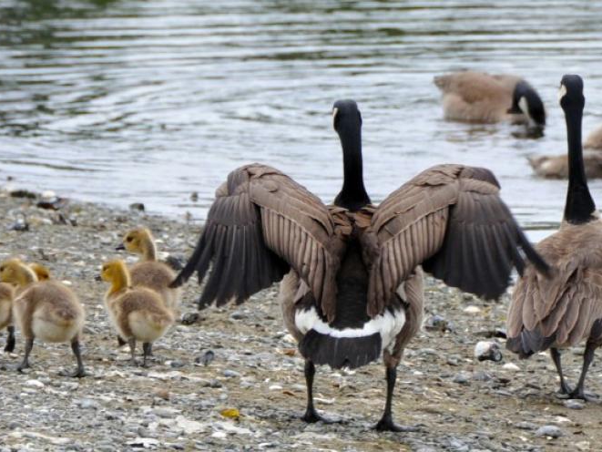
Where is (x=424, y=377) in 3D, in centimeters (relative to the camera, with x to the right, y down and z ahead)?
(86, 105, 1800)

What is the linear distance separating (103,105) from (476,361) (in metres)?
28.4

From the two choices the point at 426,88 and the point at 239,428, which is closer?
the point at 239,428

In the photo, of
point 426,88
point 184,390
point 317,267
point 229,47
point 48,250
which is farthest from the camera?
point 229,47

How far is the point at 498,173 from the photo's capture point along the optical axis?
36433 millimetres

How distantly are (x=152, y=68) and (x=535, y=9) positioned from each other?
60.3 ft

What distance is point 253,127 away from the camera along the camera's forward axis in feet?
139

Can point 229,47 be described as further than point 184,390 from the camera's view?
Yes

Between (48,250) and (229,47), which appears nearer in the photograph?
(48,250)

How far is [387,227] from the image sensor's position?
13.7 m

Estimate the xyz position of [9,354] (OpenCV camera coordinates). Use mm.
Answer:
(-1978, 875, 17691)

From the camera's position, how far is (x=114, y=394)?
1556cm

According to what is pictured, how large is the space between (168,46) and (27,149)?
771 inches

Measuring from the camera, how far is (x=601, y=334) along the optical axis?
16.7m

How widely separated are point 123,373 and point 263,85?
109 ft

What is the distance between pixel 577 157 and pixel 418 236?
19.6ft

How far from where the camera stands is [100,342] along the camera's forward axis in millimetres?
19128

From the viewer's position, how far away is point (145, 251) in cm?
2150

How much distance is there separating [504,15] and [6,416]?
54.4m

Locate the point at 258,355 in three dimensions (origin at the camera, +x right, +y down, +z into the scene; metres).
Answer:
(-0.30, 0.91, 18.30)

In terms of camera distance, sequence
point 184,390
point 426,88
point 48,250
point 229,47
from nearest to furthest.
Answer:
1. point 184,390
2. point 48,250
3. point 426,88
4. point 229,47

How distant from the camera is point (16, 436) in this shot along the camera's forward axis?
13260mm

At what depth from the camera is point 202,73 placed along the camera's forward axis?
52504 mm
